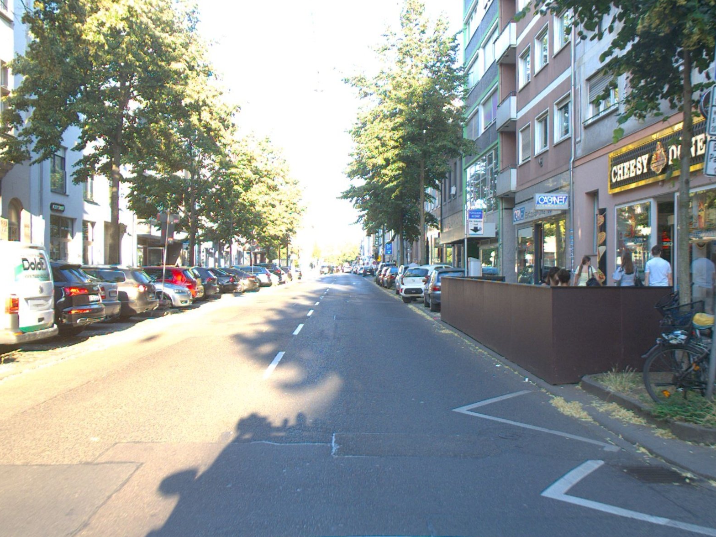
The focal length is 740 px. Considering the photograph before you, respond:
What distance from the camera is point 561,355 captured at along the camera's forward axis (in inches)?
384

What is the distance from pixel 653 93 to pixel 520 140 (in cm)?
2160

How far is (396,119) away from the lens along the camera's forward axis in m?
33.2

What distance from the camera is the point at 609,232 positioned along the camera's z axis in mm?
19749

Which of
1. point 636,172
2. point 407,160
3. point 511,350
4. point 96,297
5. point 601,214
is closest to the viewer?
point 511,350

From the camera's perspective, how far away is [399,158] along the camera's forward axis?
33496mm

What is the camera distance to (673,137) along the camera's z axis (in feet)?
27.4

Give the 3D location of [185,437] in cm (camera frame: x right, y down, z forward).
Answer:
(-153, 143, 659)

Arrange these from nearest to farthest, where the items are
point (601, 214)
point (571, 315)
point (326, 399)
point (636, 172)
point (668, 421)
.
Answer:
point (668, 421)
point (326, 399)
point (571, 315)
point (636, 172)
point (601, 214)

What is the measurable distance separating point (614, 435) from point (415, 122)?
31.0 meters

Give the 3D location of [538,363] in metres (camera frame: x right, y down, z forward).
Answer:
(2.61, 1.31, 10.66)

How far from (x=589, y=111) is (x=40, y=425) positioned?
18.5 meters

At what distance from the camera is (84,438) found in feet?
21.5

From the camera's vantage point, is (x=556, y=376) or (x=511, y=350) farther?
(x=511, y=350)

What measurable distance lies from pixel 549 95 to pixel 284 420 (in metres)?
21.1

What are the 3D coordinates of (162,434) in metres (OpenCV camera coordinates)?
(-1.75, 1.42, 6.61)

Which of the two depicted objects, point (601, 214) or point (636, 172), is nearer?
point (636, 172)

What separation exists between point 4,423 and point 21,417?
1.22 feet

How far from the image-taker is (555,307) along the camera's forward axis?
9.77 metres

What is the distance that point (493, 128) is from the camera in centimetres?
3495

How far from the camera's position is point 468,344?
48.3ft

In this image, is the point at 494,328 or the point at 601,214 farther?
the point at 601,214

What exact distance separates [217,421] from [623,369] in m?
5.27
